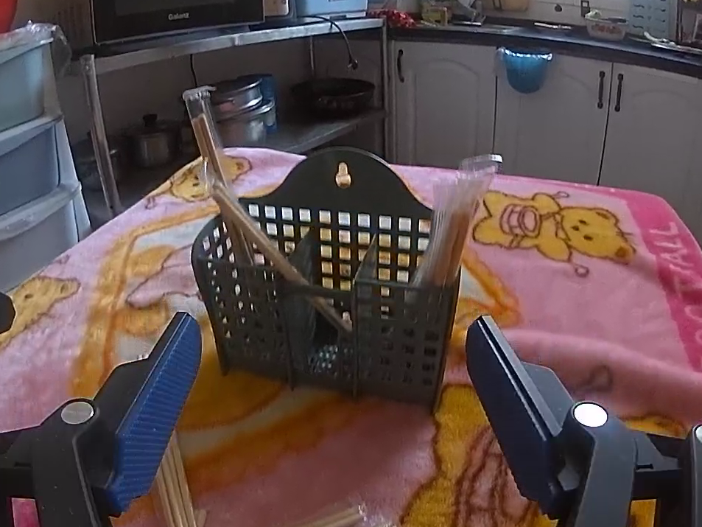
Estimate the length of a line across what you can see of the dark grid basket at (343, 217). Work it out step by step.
True span ≈ 17.6 cm
Edge pixels: (306, 384), (346, 148)
Span in pixels = √((346 - 306)² + (384 - 148)²) = 239 px
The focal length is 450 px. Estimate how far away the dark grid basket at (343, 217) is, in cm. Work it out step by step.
Distance = focal length × true span / span in pixels = 450 × 17.6 / 239 = 33.1 cm
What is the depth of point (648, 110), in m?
1.193
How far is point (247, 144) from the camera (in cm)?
118.9
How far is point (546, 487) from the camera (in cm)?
6.4
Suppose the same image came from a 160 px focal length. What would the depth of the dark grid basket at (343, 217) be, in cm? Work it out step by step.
Distance = focal length × true span / span in pixels = 160 × 17.6 / 239 = 11.8 cm
